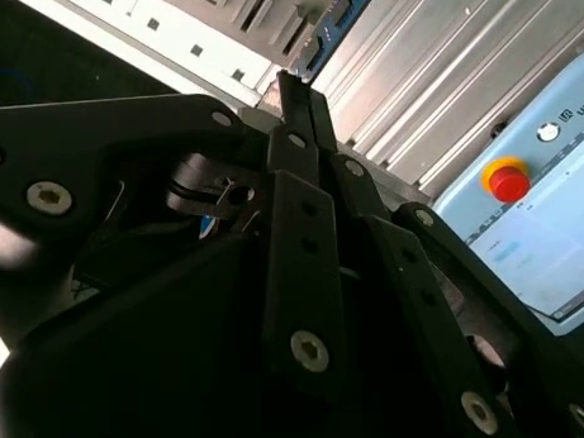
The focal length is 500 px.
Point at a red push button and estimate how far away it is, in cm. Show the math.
Location: (509, 184)
Edge pixels: (495, 170), (523, 198)
Span in the image = √((523 - 495)² + (198 - 170)²) = 40 px
Real span ≈ 3.1 cm
Distance = focal length × real span / span in the image = 500 × 3.1 / 40 = 38.8 cm
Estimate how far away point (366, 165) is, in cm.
46.1
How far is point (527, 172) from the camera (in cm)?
41.3
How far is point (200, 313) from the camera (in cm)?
7.2
